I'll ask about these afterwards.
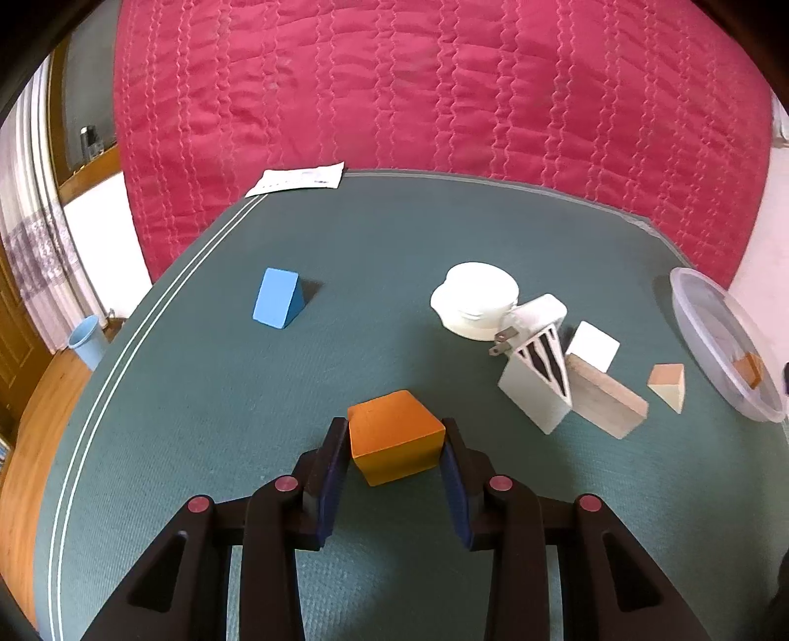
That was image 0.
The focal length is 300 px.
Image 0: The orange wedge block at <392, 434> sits 10.1 cm from the camera.
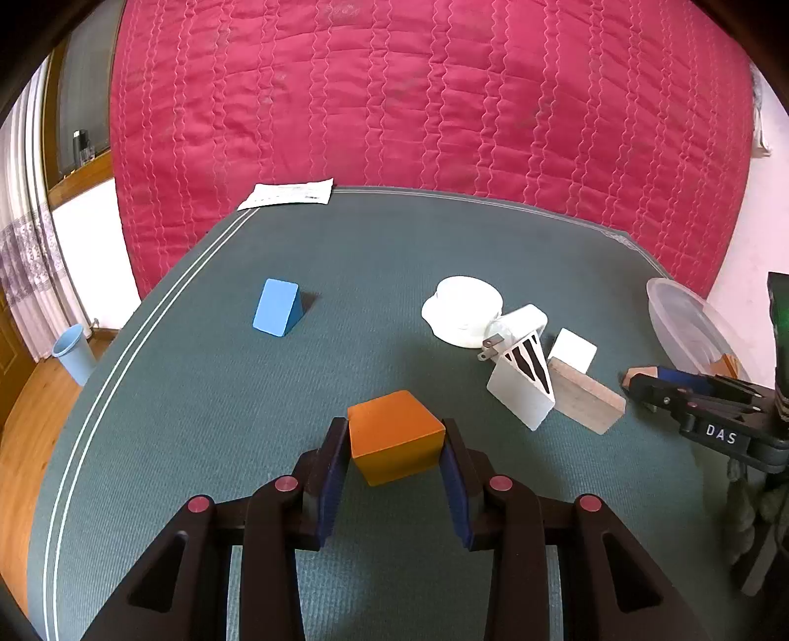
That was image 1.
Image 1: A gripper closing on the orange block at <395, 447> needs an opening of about 3.2 cm.
